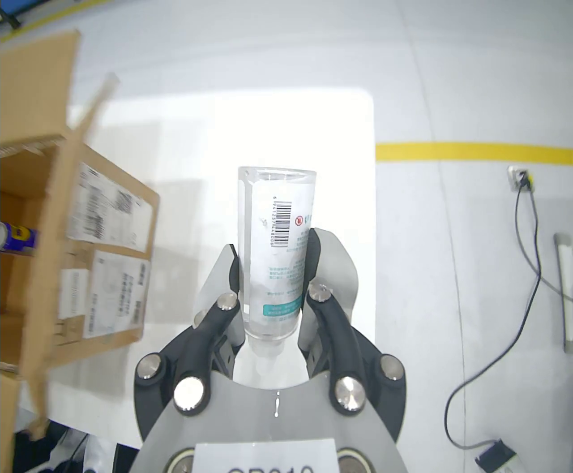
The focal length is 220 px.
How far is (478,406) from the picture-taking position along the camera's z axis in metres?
0.701

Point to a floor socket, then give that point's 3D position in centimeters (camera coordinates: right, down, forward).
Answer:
[518,178], at (103.8, -25.0, 87.6)

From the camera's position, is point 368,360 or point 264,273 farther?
point 264,273

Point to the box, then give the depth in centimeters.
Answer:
(107,250), 25.0 centimeters

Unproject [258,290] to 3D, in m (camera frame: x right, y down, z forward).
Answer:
(-0.012, 0.026, 0.102)

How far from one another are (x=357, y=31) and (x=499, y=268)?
55.36 inches

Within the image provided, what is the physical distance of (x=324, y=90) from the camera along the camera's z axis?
375 millimetres

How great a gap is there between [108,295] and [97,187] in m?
0.129

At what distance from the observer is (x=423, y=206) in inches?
34.91

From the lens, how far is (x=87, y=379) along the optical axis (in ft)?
1.020

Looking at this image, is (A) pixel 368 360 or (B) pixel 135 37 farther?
(B) pixel 135 37

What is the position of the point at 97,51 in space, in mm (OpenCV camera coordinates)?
(-1300, -1289, 1350)

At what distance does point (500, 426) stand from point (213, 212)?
118.6 cm

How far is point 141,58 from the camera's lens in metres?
1.277

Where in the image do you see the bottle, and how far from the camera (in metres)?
[275,234], 0.094 metres

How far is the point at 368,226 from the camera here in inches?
12.60

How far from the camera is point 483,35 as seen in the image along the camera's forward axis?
1.070 metres

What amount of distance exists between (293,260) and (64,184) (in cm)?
24.6

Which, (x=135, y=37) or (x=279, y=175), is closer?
(x=279, y=175)

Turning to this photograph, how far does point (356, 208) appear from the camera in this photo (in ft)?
1.071
